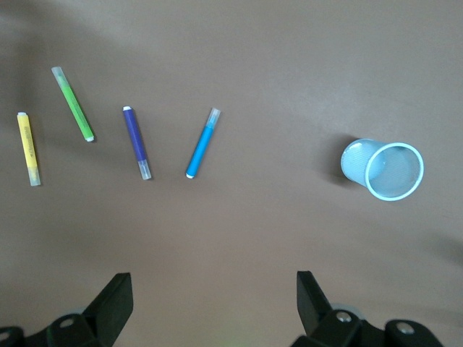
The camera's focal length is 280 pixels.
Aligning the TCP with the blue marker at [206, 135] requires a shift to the left.
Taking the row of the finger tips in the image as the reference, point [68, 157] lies above it.
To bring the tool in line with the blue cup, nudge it right.
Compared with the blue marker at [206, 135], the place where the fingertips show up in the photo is lower.
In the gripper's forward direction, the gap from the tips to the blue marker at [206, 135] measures 34 cm.
